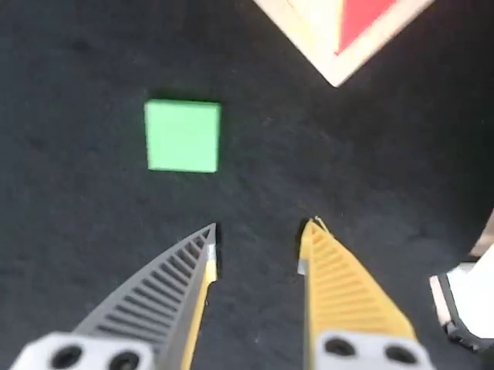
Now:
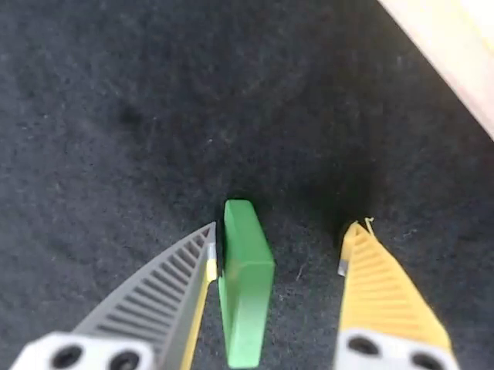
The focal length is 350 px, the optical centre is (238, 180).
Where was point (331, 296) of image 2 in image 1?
[225, 168]
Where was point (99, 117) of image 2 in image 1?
[66, 53]
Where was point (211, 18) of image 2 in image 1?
out of view
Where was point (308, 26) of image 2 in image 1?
out of view
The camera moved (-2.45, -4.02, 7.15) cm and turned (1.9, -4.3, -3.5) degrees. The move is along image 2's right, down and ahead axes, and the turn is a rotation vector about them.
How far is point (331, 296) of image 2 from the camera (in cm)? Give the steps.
Match in image 1: (225, 168)
Lens distortion: small
Corrected for the turn = (225, 168) rotated by (-1.9, 4.3, 3.5) degrees = (252, 180)
Shift in y = 180 - 296 = -116 px
Pixels from centre = 180 - 180 = 0 px
Depth = (focal length * move down - pixels from centre * move ahead) / shift = (350 * (-4.02) - 0 * 7.15) / (-116) = (-1407 - 0) / (-116) = -1407 / (-116) = 12.1 cm
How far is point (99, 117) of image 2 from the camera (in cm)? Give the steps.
Match in image 1: (66, 53)
Lens distortion: small
Corrected for the turn = (66, 53) rotated by (-1.9, 4.3, 3.5) degrees = (107, 61)
Shift in y = 61 - 117 = -56 px
Pixels from centre = 61 - 180 = -119 px
Depth = (focal length * move down - pixels from centre * move ahead) / shift = (350 * (-4.02) - (-119) * 7.15) / (-56) = (-1407 - (-850.85)) / (-56) = -556.15 / (-56) = 9.9 cm
